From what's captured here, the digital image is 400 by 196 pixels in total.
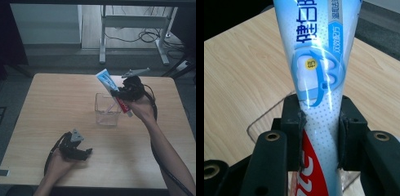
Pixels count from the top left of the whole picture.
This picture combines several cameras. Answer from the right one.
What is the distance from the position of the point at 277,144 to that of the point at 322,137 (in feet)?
0.074

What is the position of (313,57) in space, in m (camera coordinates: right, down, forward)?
(0.005, -0.018, 0.078)

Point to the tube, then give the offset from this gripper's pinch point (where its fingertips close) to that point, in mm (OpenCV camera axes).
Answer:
(317,61), offset (-1, -22, -34)

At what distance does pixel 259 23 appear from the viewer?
49.7 cm

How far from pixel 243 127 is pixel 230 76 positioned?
0.443ft

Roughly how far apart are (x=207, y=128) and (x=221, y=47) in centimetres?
22.5

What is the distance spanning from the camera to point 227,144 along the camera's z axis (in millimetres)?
293

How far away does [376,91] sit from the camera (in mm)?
341

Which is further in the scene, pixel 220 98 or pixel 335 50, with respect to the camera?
pixel 220 98

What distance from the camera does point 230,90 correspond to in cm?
36.2

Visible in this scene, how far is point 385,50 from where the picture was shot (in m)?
1.275

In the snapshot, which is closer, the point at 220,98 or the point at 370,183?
the point at 370,183

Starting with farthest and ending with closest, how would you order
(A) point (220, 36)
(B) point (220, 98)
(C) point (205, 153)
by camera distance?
(A) point (220, 36) → (B) point (220, 98) → (C) point (205, 153)

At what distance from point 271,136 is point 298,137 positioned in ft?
0.038

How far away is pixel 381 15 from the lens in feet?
4.989

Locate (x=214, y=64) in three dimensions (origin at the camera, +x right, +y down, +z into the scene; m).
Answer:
(-0.205, -0.079, 0.411)

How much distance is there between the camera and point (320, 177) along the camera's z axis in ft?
0.251

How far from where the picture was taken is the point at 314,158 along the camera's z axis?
78 mm
